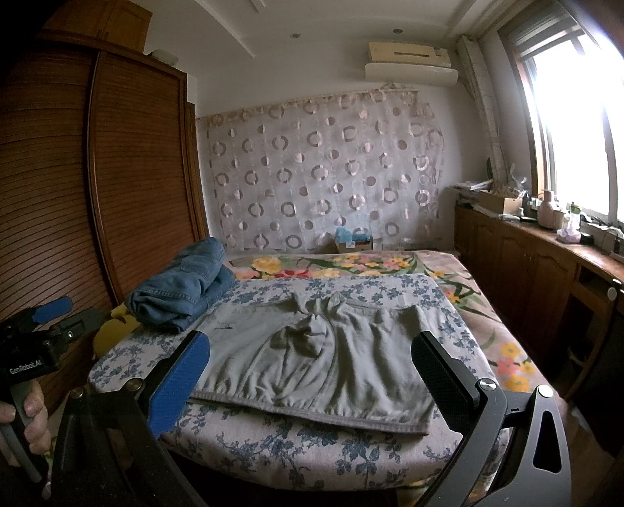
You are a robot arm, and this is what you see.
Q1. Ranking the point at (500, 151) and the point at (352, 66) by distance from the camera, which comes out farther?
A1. point at (352, 66)

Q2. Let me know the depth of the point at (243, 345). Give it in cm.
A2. 40

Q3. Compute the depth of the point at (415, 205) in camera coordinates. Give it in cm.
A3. 201

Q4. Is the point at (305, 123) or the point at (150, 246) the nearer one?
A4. point at (150, 246)

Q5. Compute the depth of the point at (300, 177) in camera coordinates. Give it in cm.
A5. 211

